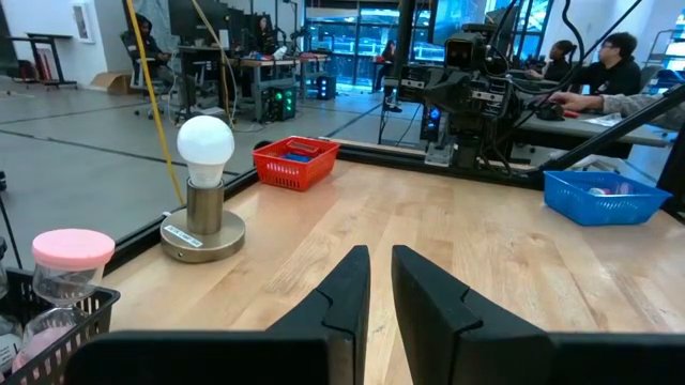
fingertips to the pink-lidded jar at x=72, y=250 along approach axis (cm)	10
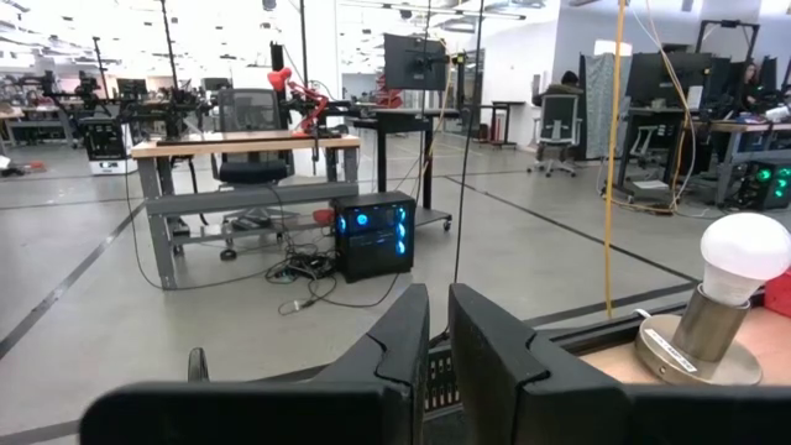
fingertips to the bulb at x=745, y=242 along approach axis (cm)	19
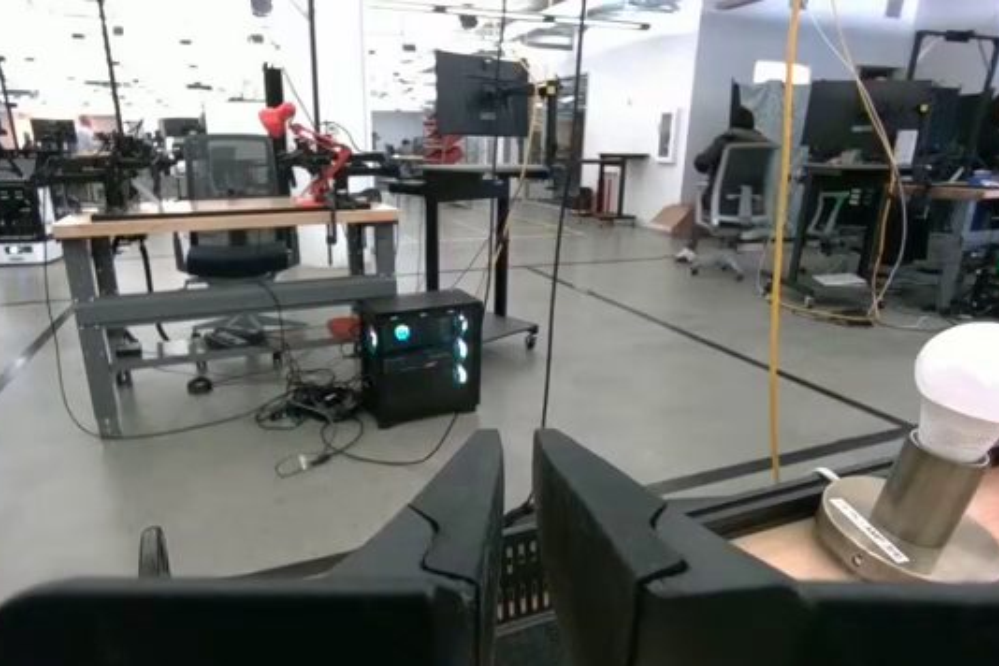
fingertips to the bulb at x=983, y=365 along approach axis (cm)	19
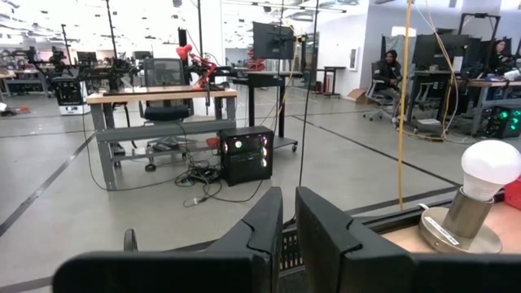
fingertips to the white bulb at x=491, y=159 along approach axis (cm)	19
